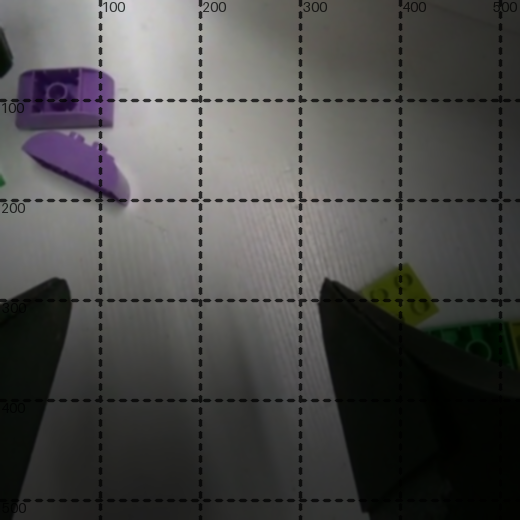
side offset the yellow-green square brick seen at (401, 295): 11 cm to the right.
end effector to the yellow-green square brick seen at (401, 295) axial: 6 cm.
